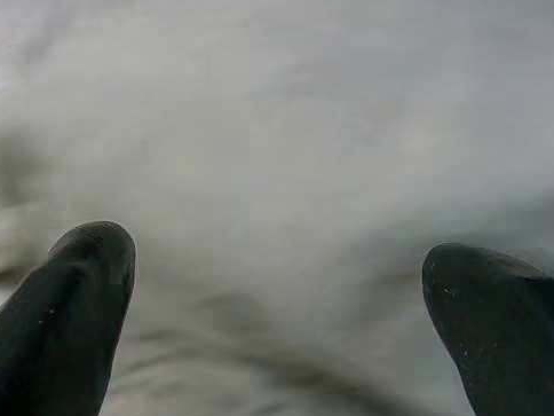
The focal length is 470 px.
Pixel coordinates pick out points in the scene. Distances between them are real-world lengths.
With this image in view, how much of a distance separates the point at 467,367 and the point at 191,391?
144 mm

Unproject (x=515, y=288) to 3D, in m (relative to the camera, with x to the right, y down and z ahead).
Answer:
(0.038, 0.013, 0.076)

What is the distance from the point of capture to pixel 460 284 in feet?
0.300

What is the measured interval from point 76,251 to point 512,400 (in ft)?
0.248

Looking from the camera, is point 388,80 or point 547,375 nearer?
point 547,375

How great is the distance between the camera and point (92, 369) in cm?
7.5

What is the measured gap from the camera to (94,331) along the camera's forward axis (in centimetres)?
7.6

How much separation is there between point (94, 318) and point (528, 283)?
0.071m

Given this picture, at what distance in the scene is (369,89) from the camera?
0.144 metres

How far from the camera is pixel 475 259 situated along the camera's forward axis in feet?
0.301

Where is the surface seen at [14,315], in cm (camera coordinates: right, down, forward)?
(-3.7, 1.5, 6.3)

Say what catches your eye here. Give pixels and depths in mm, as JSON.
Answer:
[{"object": "pillow", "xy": [319, 127], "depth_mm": 146}]

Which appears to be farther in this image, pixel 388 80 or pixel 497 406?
pixel 388 80

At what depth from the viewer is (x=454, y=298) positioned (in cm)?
9.3

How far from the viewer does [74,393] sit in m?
0.068

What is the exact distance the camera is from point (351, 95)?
145 millimetres

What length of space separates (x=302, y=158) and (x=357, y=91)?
2.6 centimetres
